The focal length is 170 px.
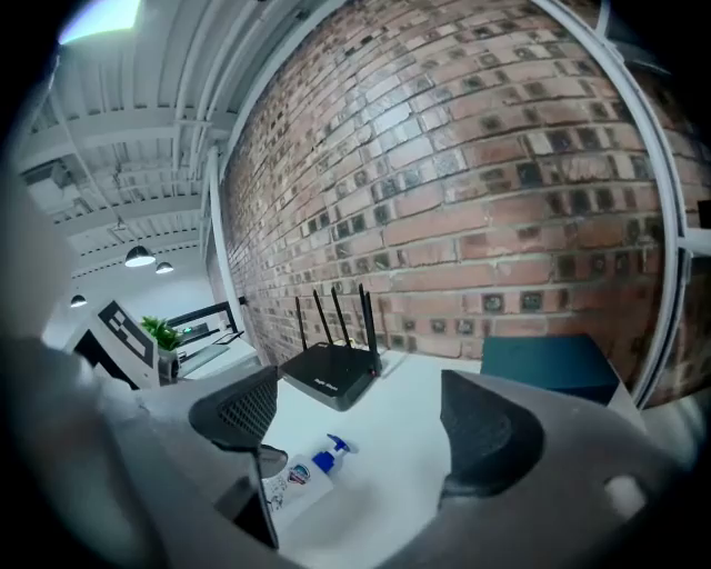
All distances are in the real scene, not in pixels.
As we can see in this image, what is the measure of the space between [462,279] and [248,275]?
1456mm

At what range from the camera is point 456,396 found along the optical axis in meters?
0.068

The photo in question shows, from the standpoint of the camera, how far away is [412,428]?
220 mm

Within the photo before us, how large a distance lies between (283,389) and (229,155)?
2073 millimetres

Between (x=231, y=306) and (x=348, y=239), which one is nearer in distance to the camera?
(x=348, y=239)

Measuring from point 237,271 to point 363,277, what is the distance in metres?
1.603

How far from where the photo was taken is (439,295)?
0.365 m

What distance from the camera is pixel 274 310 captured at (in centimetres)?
101.0

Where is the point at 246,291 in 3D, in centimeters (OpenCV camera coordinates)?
(-104.5, 6.9, 140.5)

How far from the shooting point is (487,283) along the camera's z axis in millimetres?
293

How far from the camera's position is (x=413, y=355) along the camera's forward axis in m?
0.434

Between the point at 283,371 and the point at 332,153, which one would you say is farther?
the point at 332,153

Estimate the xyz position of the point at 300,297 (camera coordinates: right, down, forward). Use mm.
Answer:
(-265, 61, 757)

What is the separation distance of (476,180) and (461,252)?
0.496ft

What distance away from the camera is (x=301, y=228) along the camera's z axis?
633 millimetres

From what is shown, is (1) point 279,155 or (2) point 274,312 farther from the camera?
(2) point 274,312

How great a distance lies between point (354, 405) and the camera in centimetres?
30.2

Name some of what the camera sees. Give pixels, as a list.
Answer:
- bottle [302, 475]
